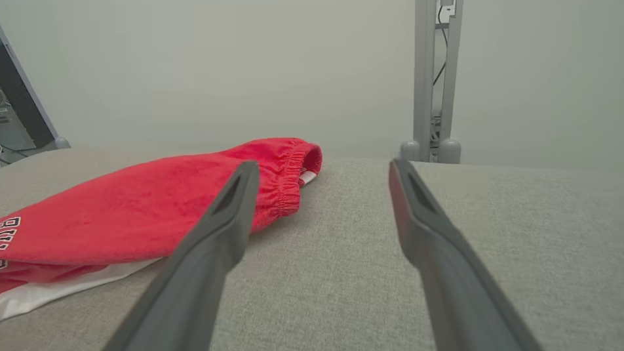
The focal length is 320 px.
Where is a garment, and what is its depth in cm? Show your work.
Position in the image: (117, 222)
Edges: (86, 182), (121, 276)
Apparent size = √((121 - 86)² + (276 - 182)²) = 100 px
Real size ≈ 7.9 cm
Depth = focal length · real size / apparent size = 320 · 7.9 / 100 = 25.3 cm
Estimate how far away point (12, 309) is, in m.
0.226
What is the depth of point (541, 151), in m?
0.588
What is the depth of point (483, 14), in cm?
50.9
